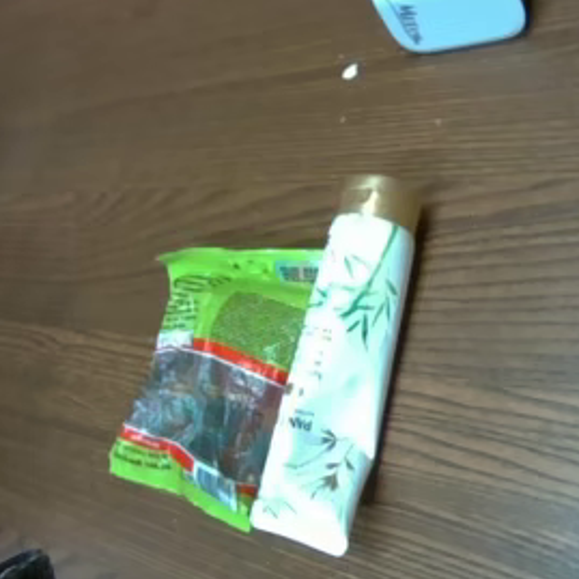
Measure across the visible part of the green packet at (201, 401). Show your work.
Actual size: about 16.2 cm
Edges: (177, 494), (242, 251)
Size in pixels = sqrt((242 - 177)^2 + (494 - 251)^2) = 252 px
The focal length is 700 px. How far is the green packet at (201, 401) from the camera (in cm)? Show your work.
Depth = focal length * actual size / size in pixels = 700 * 16.2 / 252 = 45.0 cm
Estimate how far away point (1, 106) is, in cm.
72.9
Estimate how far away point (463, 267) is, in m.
0.41
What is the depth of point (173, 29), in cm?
61.1
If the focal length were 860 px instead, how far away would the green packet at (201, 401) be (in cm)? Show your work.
Depth = focal length * actual size / size in pixels = 860 * 16.2 / 252 = 55.3 cm
